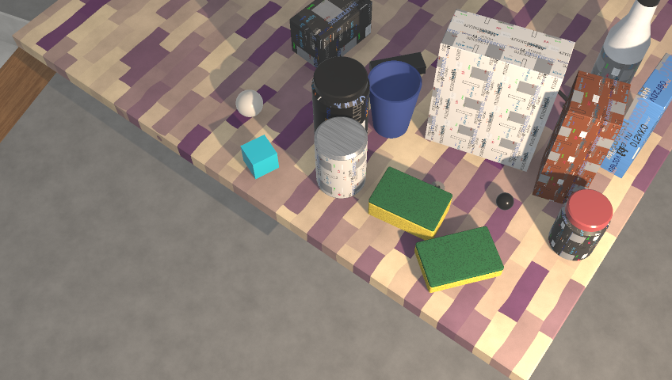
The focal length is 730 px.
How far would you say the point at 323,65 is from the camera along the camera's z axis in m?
1.034

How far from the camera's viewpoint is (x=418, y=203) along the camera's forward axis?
3.386 feet

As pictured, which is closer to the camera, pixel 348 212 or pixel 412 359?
pixel 348 212

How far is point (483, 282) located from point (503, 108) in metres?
0.241

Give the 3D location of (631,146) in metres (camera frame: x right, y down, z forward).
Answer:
(0.419, -0.062, 1.035)

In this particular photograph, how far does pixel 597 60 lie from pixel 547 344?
1.442 feet

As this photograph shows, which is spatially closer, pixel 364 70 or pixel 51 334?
pixel 364 70

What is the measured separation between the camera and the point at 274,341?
1.769m

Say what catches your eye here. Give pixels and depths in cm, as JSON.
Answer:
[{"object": "box", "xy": [582, 136], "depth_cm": 93.9}, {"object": "ball", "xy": [505, 201], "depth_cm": 105.2}, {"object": "jar", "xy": [580, 224], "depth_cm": 94.7}]

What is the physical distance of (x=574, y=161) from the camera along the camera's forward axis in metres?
0.985

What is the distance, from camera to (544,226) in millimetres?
1057

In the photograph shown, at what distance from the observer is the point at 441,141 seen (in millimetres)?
1127

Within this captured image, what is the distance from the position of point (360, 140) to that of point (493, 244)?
0.769ft

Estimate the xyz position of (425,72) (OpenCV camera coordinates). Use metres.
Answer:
(0.149, -0.194, 1.209)

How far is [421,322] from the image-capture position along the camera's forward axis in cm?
179.0

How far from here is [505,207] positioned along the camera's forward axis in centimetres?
105.5

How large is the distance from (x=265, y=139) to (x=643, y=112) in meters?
0.531

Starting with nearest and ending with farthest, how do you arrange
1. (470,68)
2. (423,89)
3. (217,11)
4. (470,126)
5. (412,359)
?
1. (470,68)
2. (470,126)
3. (423,89)
4. (217,11)
5. (412,359)
